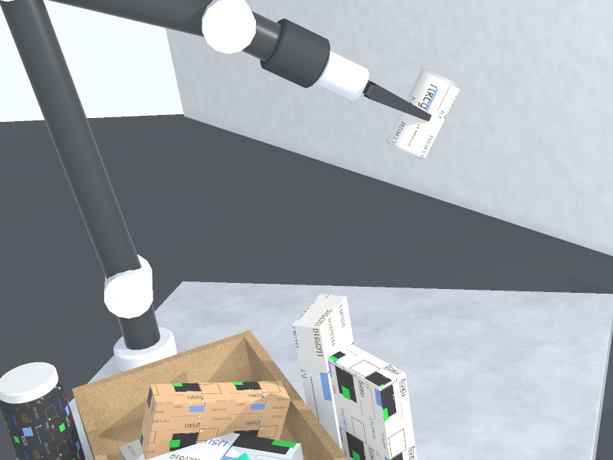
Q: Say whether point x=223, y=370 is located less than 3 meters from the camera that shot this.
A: yes
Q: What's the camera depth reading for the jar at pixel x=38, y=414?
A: That's 1.20 meters.
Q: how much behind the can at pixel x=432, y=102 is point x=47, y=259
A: I'd say 2.95 meters.
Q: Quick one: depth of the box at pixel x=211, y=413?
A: 1.16 meters or so.
